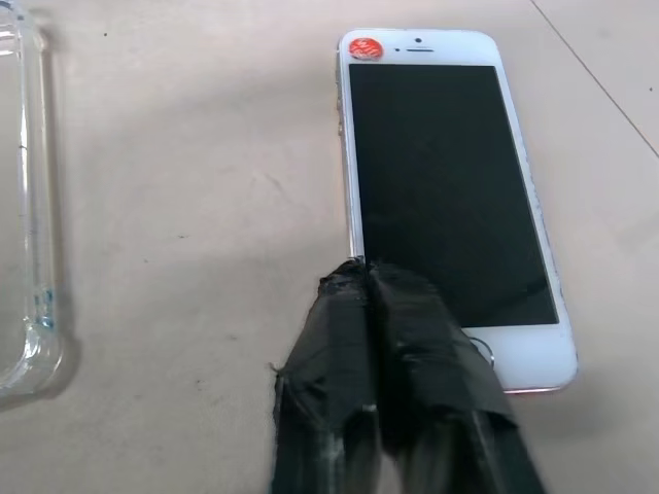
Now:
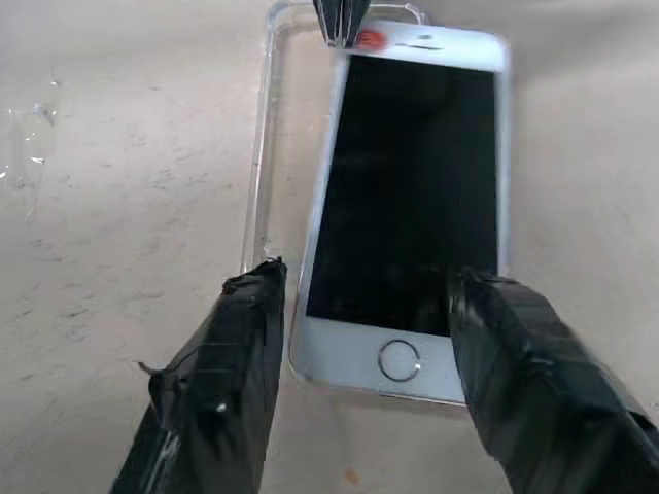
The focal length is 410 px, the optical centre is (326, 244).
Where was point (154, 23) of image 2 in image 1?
out of view
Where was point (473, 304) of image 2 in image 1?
on the gripper
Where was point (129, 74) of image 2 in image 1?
out of view
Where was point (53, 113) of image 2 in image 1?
out of view
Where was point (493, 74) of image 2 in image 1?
moved
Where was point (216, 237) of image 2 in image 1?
out of view
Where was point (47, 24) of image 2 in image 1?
out of view
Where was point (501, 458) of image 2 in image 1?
on the gripper
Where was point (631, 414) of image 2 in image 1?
on the gripper
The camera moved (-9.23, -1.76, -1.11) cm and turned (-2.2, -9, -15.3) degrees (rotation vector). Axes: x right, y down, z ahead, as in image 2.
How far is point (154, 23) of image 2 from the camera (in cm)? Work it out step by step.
In image 1: out of view, so can't triangulate
Estimated depth ≈ 15.8 cm
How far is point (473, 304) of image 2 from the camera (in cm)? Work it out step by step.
In image 1: it moves with the camera, so can't triangulate
Estimated depth ≈ 8.3 cm
